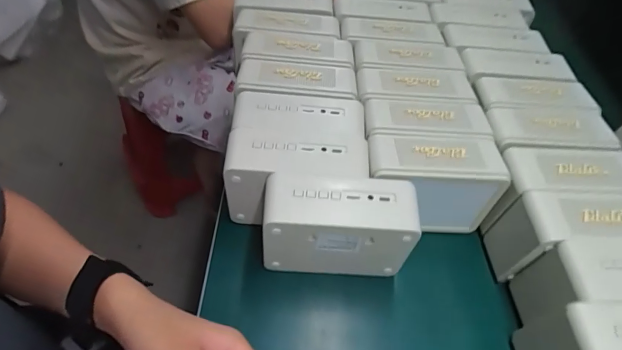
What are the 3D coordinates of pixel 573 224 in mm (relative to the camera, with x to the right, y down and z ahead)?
(236, 45, 350)

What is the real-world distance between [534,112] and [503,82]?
2.20 inches

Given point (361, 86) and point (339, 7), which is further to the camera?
point (339, 7)

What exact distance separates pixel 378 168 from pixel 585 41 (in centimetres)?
83.2

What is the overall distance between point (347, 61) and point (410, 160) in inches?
6.24

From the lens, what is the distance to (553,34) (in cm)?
99.8

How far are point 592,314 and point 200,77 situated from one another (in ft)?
2.47

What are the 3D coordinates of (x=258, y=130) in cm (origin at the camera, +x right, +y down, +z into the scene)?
(-5.1, -4.4, 38.3)

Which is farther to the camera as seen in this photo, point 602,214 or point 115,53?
point 115,53

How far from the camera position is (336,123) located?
0.40 meters

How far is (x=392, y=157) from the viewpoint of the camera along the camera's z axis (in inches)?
14.99

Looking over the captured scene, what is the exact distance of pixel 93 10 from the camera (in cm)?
76.7

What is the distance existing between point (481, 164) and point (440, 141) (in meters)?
0.05

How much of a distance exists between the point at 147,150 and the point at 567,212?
1.18m

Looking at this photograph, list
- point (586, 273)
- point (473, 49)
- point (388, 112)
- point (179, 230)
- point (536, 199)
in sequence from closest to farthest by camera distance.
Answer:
point (586, 273)
point (536, 199)
point (388, 112)
point (473, 49)
point (179, 230)

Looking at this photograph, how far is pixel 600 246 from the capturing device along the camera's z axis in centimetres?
33.8

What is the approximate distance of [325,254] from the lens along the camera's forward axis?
0.38m

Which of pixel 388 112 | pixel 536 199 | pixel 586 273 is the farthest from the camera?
pixel 388 112

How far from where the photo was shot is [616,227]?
34.8cm

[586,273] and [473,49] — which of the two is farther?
[473,49]

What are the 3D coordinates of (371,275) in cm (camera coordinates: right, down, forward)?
(6.4, 10.6, 41.2)

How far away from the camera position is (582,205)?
0.36 meters

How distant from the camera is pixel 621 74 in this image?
33.49 inches
